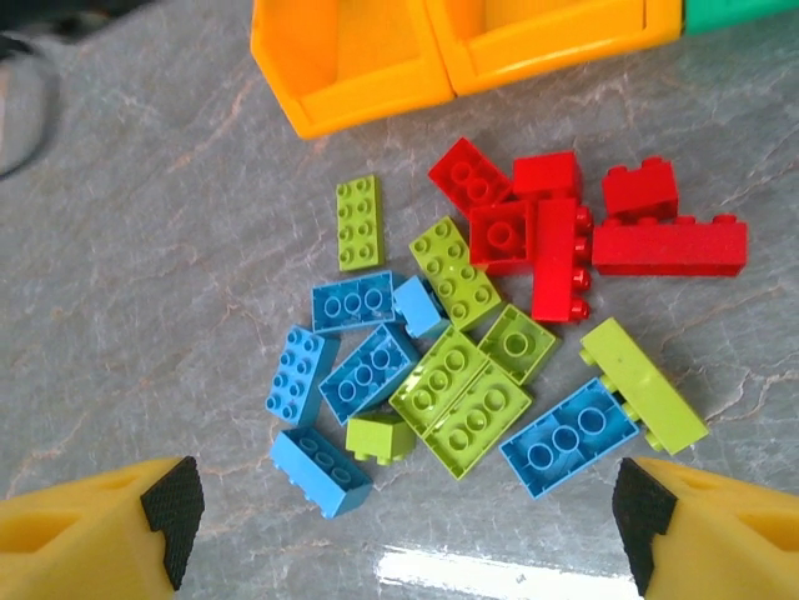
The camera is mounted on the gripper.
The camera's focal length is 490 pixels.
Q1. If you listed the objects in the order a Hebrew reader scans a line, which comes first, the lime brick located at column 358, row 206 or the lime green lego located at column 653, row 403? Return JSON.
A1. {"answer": "the lime green lego"}

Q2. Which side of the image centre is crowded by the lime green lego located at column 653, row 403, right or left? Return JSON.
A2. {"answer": "right"}

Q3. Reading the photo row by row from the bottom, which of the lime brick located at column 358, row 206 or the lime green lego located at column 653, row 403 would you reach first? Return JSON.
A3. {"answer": "the lime green lego"}

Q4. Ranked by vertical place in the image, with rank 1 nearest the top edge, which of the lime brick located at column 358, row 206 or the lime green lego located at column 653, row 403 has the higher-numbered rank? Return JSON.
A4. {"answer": "the lime green lego"}

